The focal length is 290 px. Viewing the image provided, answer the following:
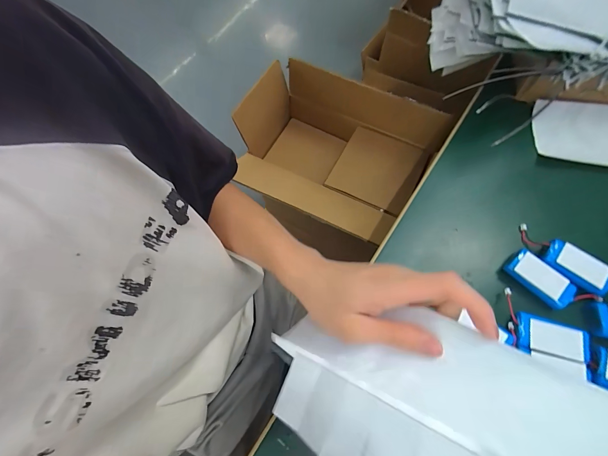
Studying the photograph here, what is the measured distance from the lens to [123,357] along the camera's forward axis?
252mm

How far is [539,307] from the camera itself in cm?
33.6

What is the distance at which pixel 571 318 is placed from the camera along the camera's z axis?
1.058 ft

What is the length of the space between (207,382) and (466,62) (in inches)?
23.10

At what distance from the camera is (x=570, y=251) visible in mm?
335

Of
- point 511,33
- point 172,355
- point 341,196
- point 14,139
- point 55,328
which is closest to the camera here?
point 14,139

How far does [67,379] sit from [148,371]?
0.079m

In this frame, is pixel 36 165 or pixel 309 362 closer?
pixel 36 165

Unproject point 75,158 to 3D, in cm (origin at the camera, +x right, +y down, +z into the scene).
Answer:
(-14.9, -4.6, 19.1)

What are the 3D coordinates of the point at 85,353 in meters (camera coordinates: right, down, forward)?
(-0.163, 0.094, 0.217)

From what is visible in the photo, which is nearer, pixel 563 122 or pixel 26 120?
pixel 26 120

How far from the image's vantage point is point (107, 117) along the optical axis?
20.9 centimetres

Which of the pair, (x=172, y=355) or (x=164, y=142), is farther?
(x=172, y=355)

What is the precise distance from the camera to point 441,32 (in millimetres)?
448

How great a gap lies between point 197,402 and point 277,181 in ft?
1.565

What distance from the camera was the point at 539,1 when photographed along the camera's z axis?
0.340 m

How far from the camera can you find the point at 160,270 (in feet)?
0.896

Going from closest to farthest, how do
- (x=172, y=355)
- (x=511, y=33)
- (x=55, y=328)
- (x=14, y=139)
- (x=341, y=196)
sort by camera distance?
(x=14, y=139) < (x=55, y=328) < (x=172, y=355) < (x=511, y=33) < (x=341, y=196)

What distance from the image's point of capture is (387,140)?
72.1cm

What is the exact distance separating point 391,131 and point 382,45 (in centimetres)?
50.1

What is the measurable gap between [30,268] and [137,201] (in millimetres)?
84

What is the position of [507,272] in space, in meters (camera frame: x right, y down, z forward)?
(0.239, 0.053, 0.343)

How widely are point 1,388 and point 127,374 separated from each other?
100 mm
